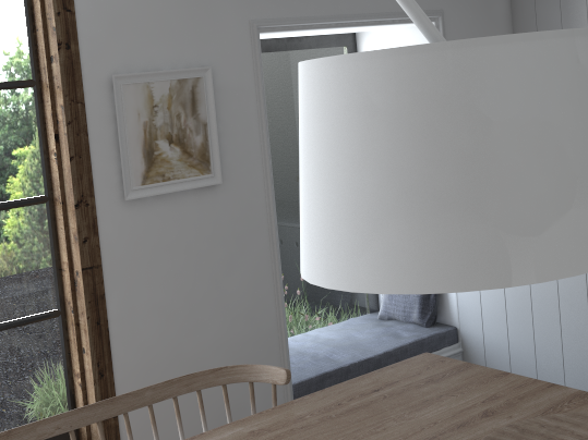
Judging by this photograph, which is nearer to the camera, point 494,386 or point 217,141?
point 494,386

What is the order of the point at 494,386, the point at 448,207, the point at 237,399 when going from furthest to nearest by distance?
the point at 237,399 → the point at 494,386 → the point at 448,207

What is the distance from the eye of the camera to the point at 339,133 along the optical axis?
46.3 inches

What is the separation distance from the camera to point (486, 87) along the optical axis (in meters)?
1.10

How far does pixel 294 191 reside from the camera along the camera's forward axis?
16.0 ft

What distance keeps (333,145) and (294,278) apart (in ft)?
12.3

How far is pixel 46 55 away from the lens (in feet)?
11.4

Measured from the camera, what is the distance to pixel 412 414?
2.55 metres

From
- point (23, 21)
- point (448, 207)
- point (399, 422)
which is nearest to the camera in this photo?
point (448, 207)

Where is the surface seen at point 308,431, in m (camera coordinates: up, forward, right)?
(-0.53, 2.50, 0.04)

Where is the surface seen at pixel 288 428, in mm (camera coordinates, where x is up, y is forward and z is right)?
(-533, 2535, -11)

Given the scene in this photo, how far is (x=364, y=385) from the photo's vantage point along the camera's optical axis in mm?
2808

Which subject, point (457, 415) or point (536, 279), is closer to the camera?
point (536, 279)

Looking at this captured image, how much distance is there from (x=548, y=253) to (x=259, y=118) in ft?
9.62

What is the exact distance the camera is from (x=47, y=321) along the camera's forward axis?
3.64 metres

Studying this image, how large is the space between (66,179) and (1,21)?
2.02 ft

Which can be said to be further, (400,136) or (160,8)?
(160,8)

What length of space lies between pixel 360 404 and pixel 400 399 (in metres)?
0.11

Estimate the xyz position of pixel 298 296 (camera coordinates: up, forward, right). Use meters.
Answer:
(-0.39, 4.93, 0.02)

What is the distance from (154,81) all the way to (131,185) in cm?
41

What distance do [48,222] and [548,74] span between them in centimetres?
277

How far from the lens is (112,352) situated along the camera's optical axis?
3655mm

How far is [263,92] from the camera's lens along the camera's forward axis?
3993mm
